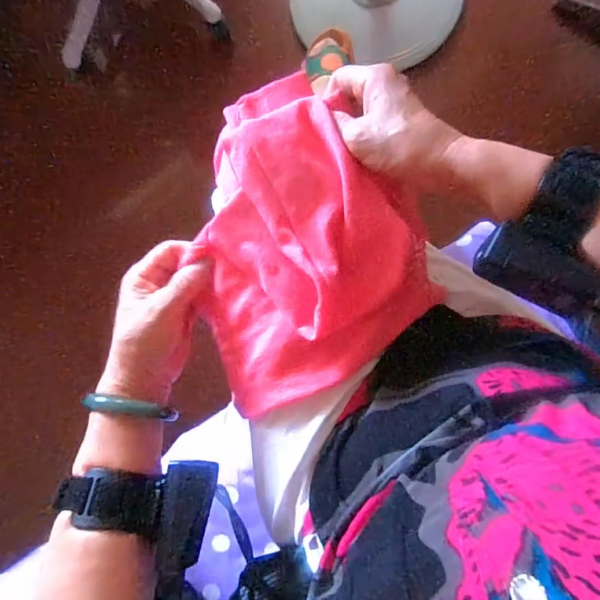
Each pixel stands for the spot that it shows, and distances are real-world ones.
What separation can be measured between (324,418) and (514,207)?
0.648 feet

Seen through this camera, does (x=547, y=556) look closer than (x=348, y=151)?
Yes

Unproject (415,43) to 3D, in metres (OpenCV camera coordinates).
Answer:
(0.276, -0.614, 1.038)

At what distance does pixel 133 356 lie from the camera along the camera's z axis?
1.095ft

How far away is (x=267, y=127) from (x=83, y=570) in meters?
0.313

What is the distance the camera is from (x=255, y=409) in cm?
35.0

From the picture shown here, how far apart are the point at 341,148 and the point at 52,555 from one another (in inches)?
12.85

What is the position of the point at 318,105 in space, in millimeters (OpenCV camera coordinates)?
(14, -145, 325)

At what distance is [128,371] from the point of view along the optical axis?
13.15 inches

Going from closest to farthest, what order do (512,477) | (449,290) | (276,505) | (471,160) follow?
(512,477), (471,160), (276,505), (449,290)

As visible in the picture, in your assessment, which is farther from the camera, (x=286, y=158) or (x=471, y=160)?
(x=286, y=158)

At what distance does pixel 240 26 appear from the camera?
1280 millimetres

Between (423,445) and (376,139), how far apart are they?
205 mm

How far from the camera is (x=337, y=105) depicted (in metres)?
0.333

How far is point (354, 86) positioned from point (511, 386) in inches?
9.46

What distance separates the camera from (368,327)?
34.4 cm

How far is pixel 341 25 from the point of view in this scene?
1.033 meters

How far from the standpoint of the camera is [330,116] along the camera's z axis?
320 mm

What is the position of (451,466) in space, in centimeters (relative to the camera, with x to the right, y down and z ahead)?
(8.7, 9.5, 25.2)

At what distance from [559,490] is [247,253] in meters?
0.239

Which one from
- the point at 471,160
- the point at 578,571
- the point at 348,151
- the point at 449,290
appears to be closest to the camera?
the point at 578,571

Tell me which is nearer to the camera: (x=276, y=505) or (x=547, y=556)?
(x=547, y=556)

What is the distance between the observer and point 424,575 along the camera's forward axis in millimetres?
198
